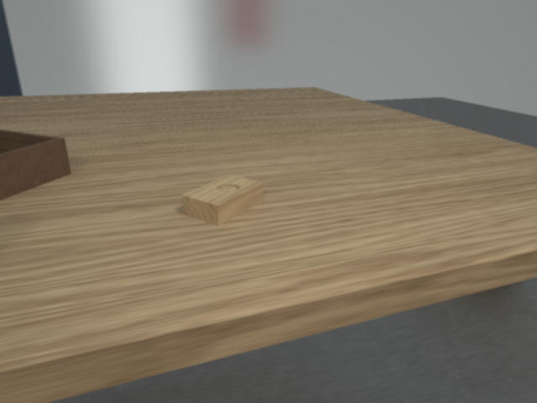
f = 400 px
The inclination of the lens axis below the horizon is 23°.
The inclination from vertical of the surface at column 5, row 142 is 0°.
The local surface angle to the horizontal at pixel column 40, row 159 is 90°.
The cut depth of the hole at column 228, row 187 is 0.3 centimetres.
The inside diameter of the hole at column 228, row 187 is 2.0 centimetres.
